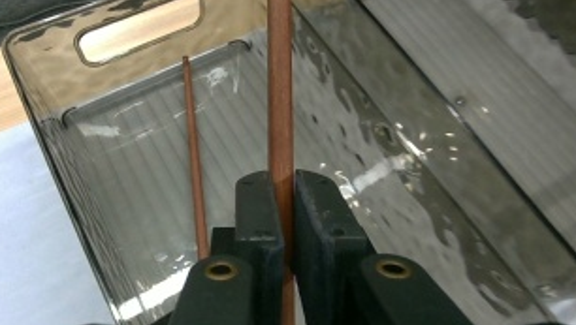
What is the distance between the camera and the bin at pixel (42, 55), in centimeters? 23.3 centimeters
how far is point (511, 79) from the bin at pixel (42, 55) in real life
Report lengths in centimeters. 33.1 centimeters
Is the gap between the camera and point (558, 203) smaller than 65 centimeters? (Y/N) Y
